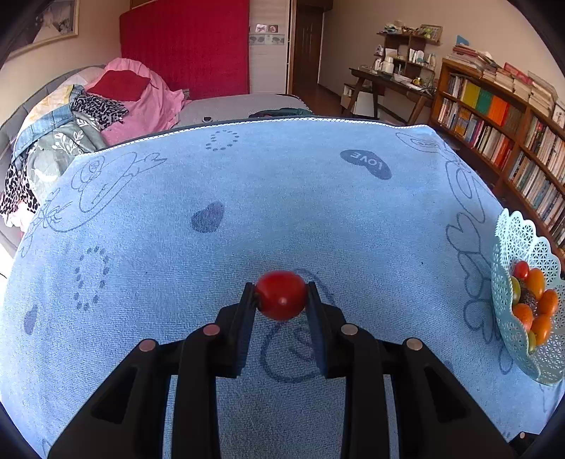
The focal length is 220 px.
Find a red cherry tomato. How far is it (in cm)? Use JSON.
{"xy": [281, 294], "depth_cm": 10.8}
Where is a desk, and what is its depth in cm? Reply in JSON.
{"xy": [388, 84], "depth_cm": 139.6}
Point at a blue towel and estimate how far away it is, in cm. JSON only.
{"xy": [247, 211], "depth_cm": 19.8}
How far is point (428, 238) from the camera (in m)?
0.188
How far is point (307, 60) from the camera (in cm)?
385.3
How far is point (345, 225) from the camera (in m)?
0.195
